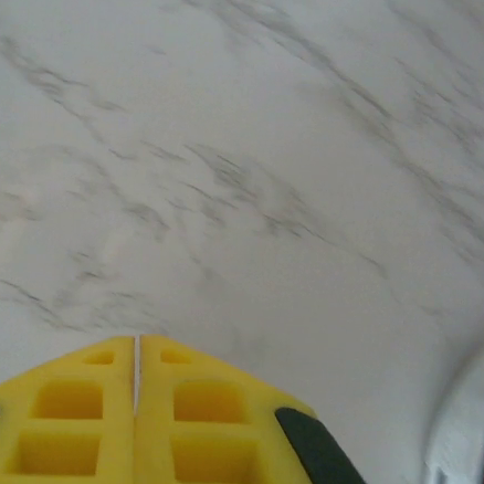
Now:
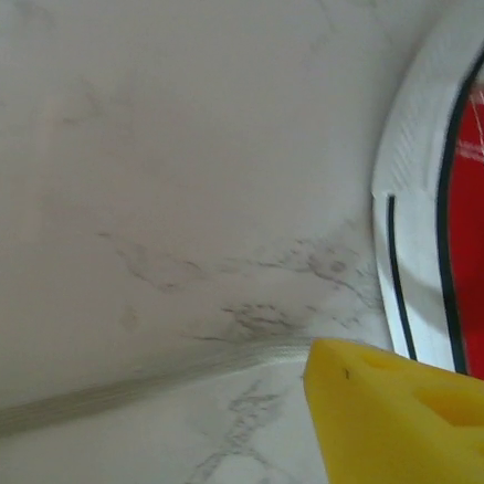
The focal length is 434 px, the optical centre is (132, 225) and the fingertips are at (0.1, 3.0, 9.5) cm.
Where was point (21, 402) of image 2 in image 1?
out of view
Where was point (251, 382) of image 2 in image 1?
out of view
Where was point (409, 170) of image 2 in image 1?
[456, 456]
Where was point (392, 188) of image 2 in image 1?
[442, 464]
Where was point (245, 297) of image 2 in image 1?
out of view
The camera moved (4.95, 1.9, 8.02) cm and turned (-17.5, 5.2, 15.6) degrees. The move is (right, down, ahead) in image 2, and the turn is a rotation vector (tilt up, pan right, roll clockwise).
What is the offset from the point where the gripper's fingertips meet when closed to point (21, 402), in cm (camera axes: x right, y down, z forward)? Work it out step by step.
Match in image 1: out of view, so can't triangulate
Estimated depth ≈ 12.6 cm
Right of the camera = (x - centre x) × depth / focal length = (21 - 132) × 12.6 / 434 = -3.2 cm
Down from the camera = (y - centre y) × depth / focal length = (402 - 225) × 12.6 / 434 = 5.1 cm
From the fingertips = (right, down, depth) - fingertips = (-3.2, 5.1, 12.6) - (0.1, 3.0, 9.5) = (-3.3, 2.1, 3.1) cm
Between the fingers? no
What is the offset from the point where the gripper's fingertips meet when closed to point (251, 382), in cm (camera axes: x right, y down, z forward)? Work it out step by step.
Match in image 1: out of view, so can't triangulate
Estimated depth ≈ 14.2 cm
Right of the camera = (x - centre x) × depth / focal length = (251 - 132) × 14.2 / 434 = 3.9 cm
Down from the camera = (y - centre y) × depth / focal length = (382 - 225) × 14.2 / 434 = 5.1 cm
From the fingertips = (right, down, depth) - fingertips = (3.9, 5.1, 14.2) - (0.1, 3.0, 9.5) = (3.8, 2.1, 4.7) cm
Between the fingers? no
